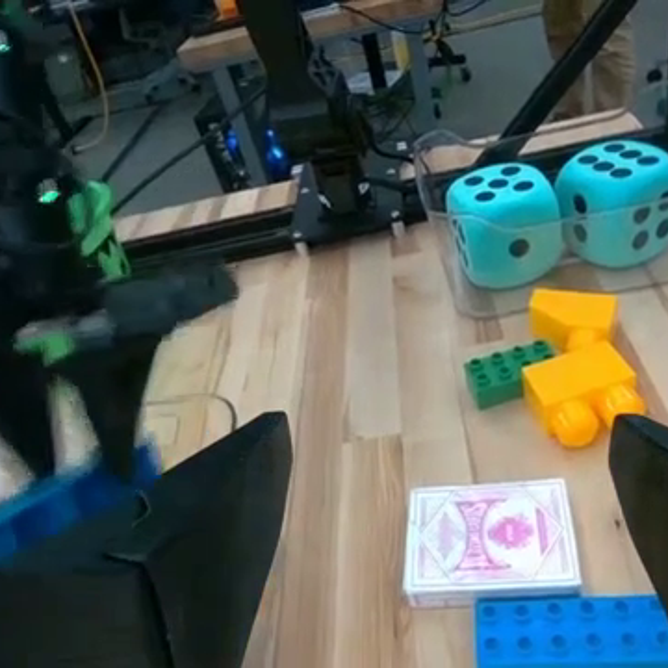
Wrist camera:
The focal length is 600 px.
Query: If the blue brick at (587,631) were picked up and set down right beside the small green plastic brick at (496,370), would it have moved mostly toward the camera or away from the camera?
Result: away from the camera
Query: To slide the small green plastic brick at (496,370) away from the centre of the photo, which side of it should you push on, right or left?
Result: left
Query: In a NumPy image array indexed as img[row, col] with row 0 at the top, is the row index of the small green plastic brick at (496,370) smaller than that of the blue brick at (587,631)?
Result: yes
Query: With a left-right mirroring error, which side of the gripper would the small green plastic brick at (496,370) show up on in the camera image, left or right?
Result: left
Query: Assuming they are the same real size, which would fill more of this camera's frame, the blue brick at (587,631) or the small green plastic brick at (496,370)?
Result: the blue brick
